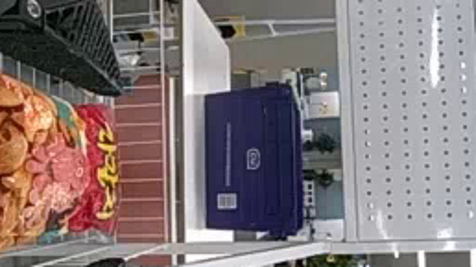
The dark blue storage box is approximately 334mm in width.
